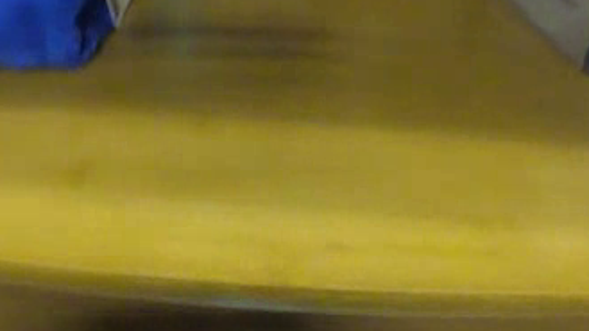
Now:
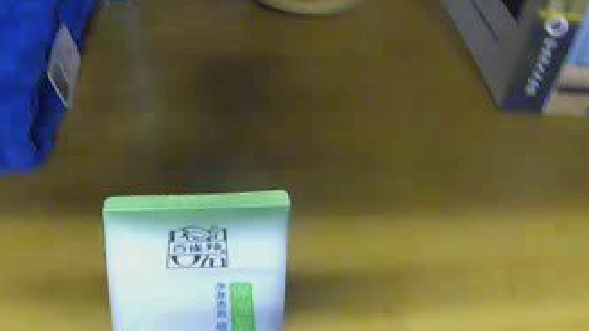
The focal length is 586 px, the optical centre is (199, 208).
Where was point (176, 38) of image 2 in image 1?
out of view
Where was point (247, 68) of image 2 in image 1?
[314, 17]
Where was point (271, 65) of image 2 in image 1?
[338, 16]
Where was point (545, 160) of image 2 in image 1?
out of view
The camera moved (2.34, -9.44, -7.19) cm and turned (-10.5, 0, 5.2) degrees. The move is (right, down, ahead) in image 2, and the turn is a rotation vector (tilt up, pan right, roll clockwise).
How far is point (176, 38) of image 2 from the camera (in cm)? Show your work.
In image 1: out of view, so can't triangulate
Estimated depth ≈ 41.1 cm
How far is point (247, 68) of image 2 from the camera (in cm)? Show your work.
In image 1: (314, 17)
Lens distortion: too large to triangulate
Estimated depth ≈ 38.1 cm
